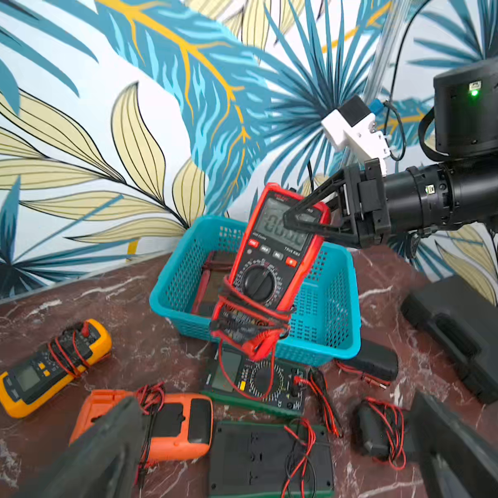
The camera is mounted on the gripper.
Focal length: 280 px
What's the distance between the gripper's fingertips and the red multimeter at column 276, row 256, in inches? Just the number.
=> 8.2
From the wrist camera view, how far is the green-edged multimeter at column 248, row 372 from the fingertips, in inches? Just the number.
=> 16.1
